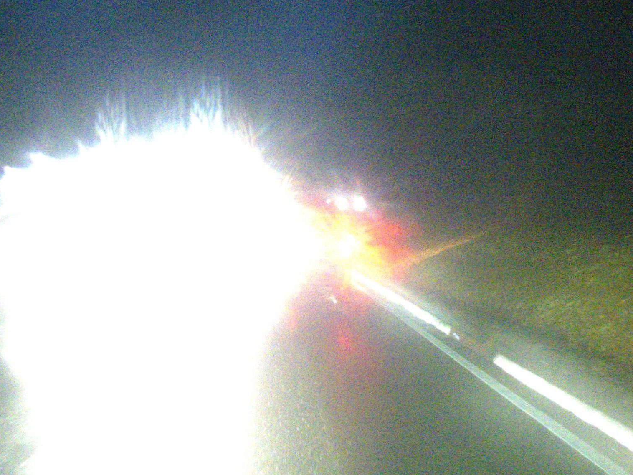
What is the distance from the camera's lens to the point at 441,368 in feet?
47.8

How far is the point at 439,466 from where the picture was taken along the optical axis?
28.8ft

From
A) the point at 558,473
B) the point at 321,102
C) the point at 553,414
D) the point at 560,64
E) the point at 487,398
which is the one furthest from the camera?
the point at 321,102

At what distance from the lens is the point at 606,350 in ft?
51.2

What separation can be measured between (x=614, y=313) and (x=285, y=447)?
29.4 feet

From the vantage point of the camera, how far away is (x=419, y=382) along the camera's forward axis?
1328 centimetres

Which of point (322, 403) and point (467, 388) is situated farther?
point (467, 388)

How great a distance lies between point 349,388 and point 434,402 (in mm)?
1060

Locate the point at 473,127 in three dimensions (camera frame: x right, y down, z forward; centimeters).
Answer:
(535, -371, 4870)

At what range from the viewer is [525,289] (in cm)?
2286

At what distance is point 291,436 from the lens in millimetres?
9807

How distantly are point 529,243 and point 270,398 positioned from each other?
16.9 m

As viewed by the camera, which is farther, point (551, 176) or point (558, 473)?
point (551, 176)

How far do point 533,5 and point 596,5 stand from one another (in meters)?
7.19

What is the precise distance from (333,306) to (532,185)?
58.3 ft

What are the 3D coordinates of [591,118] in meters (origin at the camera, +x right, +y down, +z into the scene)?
(6.26, -2.69, 32.53)

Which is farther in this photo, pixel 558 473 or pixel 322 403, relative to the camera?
pixel 322 403

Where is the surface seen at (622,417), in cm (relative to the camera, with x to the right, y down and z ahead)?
(218, 128, 1018)

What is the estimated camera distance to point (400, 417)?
433 inches

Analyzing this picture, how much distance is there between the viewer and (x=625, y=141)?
32.6 m

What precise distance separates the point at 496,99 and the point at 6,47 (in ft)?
132

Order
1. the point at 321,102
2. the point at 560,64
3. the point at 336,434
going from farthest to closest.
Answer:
the point at 321,102
the point at 560,64
the point at 336,434

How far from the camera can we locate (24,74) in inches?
3082
